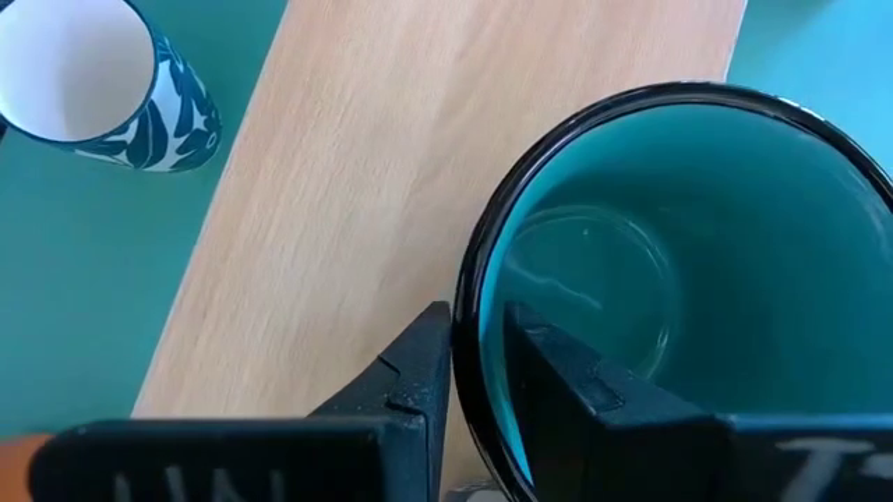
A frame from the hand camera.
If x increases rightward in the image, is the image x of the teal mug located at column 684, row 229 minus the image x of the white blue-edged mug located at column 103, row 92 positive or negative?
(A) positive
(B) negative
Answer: A
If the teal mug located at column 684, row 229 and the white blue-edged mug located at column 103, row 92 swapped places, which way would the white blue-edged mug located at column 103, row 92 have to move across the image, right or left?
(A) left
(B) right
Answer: B
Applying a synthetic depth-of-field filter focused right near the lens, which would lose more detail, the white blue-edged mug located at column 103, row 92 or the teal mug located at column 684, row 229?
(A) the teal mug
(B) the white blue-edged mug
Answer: B
